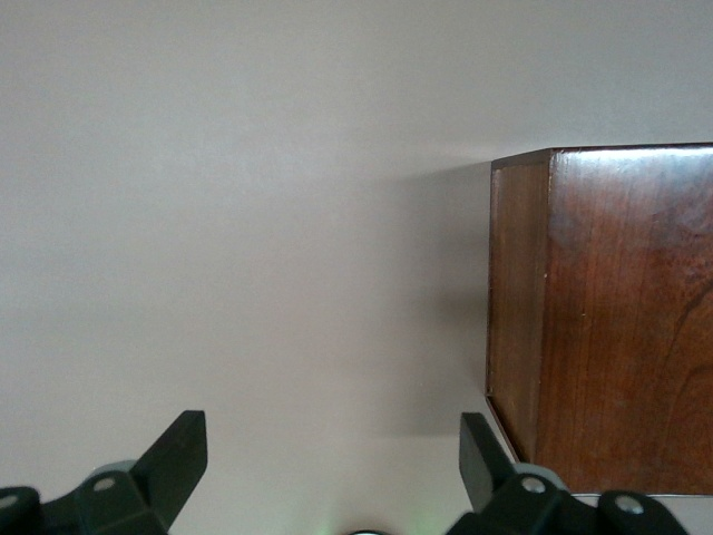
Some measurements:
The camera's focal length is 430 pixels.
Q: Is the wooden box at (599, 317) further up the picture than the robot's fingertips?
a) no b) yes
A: b) yes
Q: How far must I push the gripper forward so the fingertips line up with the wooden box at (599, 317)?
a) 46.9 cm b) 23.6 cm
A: b) 23.6 cm
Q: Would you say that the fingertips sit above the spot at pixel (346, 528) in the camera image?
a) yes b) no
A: a) yes
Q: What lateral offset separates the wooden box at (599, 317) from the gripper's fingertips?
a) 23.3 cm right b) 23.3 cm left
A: a) 23.3 cm right
